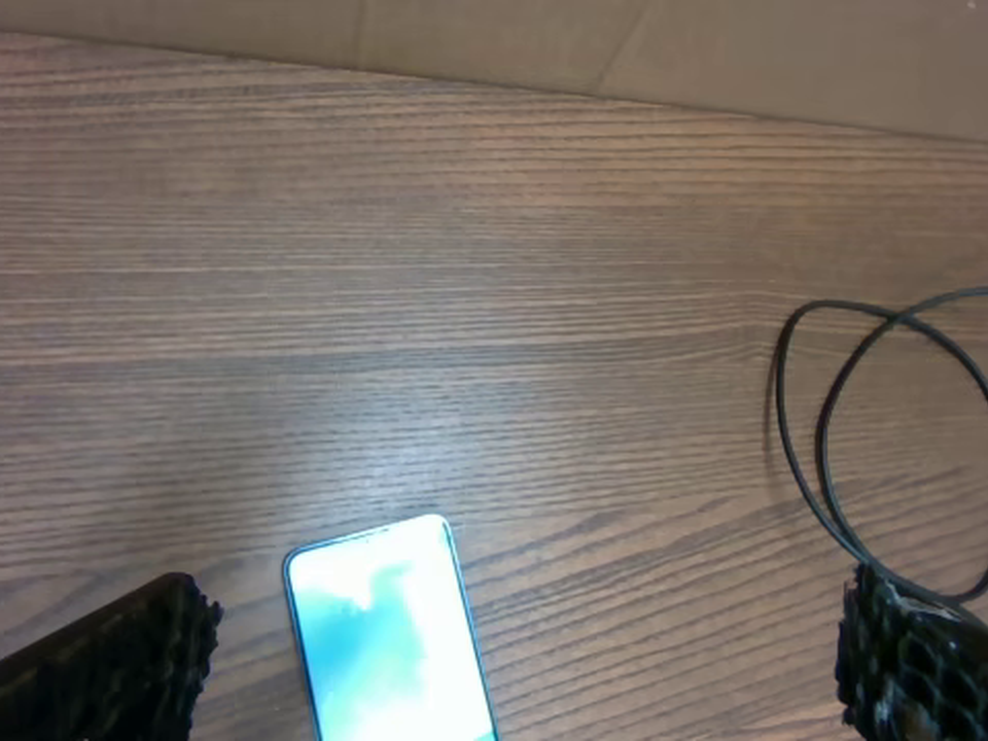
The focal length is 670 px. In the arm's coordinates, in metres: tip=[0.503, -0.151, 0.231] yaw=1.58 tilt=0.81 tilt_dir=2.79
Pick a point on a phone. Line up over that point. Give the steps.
Phone: at (377, 597)
Going straight down, the gripper lands at: (353, 578)
Error right in the image ≈ 0.012 m
Error up in the image ≈ -0.009 m
Image right, in the arm's axes = (cos(yaw), sin(yaw)) = (cos(1.58), sin(1.58)) = (-0.009, 1.000)
Image up, in the arm's axes = (-sin(yaw), cos(yaw)) = (-1.000, -0.009)
Move = error right * image right + error up * image up = 0.012 * (-0.009, 1.000) + (-0.009) * (-1.000, -0.009) = (0.009, 0.012) m
Target = tip + move = (0.503, -0.151) + (0.009, 0.012) = (0.512, -0.139) m
Distance to move = sqrt(0.009^2 + 0.012^2) = 0.015 m
Already lined up (within 0.02 m)? 0.015 < 0.02, so yes
